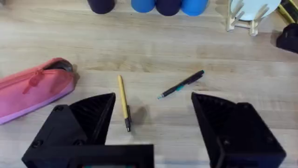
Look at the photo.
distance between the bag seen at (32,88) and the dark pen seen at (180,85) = 339 millimeters
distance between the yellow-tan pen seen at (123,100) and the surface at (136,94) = 37 millimeters
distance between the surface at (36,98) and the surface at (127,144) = 230 millimeters
